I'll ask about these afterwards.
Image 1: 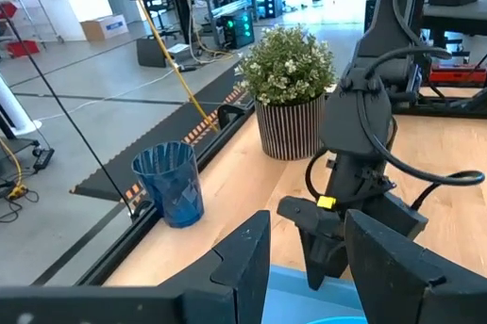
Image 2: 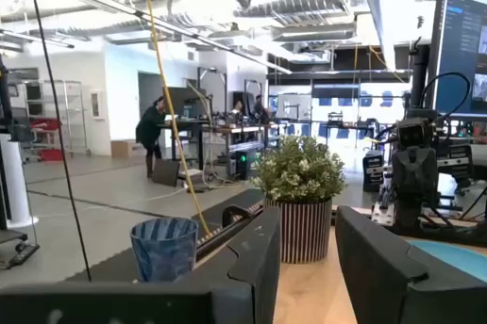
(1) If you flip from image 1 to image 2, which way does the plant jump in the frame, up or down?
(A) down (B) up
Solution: (A) down
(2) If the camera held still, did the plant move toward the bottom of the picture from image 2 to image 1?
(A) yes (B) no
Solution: (B) no
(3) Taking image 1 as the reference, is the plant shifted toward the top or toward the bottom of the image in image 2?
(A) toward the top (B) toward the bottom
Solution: (B) toward the bottom
